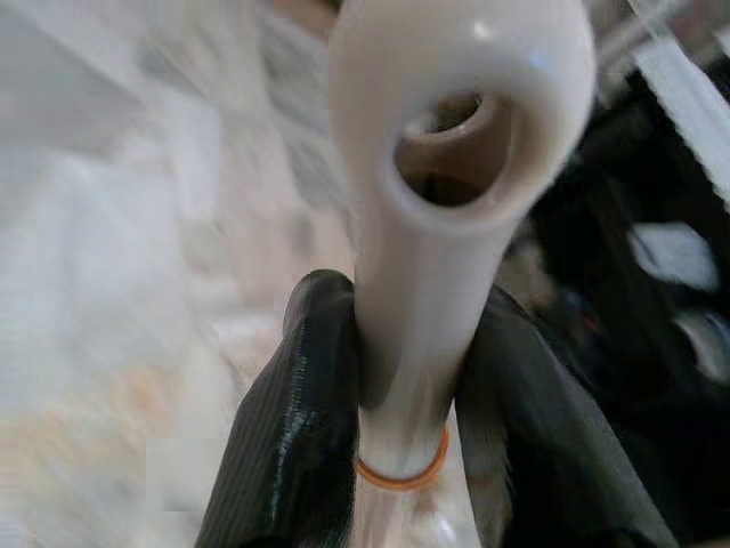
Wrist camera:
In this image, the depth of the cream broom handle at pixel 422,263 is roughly 0.06 meters.
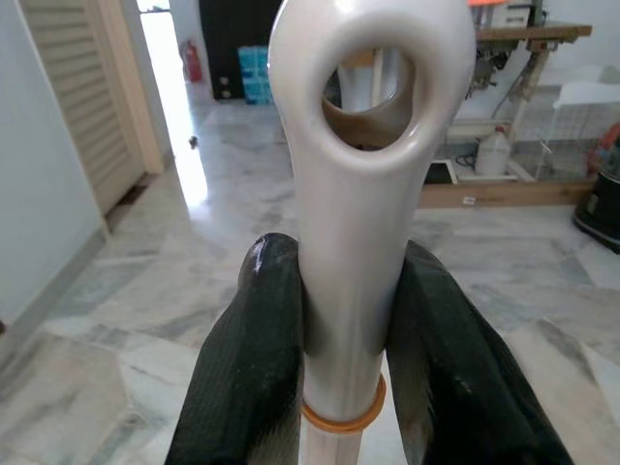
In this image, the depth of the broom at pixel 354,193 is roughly 0.06 meters.
